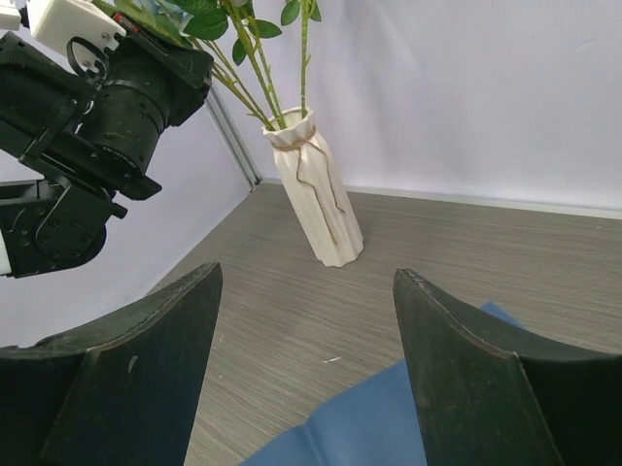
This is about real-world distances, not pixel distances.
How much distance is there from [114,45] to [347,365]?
1.343 ft

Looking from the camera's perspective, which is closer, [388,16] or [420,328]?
[420,328]

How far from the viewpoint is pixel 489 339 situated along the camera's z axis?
0.258 ft

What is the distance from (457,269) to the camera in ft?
1.695

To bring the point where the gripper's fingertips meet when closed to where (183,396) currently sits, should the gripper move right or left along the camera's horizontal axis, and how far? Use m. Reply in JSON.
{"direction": "left", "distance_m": 0.035}

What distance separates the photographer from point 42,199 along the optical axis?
261 millimetres

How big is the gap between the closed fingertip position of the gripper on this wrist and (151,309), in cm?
6.4

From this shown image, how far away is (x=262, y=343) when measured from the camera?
1.757 feet

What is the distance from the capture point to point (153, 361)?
89mm

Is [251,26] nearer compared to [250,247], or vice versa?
[251,26]

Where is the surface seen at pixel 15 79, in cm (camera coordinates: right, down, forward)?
(-19.1, -9.9, 24.2)

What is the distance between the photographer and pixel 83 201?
10.81 inches

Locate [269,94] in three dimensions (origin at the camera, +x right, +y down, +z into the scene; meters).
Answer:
(-0.048, -0.154, 0.424)

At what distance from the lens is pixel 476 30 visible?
470 mm

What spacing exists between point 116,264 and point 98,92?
51.3 cm

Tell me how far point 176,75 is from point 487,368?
352 millimetres

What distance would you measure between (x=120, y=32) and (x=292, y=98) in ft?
1.446

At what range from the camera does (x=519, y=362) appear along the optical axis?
2.42 inches

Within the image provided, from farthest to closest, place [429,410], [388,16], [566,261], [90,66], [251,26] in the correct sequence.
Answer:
[388,16] > [566,261] > [251,26] > [90,66] > [429,410]

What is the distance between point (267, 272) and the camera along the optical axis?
2.130ft

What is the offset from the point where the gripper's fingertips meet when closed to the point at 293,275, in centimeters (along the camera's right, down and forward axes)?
(-2.9, 5.2, 47.4)

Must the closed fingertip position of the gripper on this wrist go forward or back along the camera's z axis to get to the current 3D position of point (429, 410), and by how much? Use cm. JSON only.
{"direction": "back", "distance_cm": 4.2}

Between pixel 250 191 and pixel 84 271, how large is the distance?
0.419m

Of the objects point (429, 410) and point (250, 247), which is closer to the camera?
point (429, 410)

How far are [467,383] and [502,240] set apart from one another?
19.80 inches

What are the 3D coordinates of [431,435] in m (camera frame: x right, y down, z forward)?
(0.033, 0.056, 0.104)

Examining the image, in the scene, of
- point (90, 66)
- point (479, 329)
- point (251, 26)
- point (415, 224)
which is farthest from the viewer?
point (415, 224)
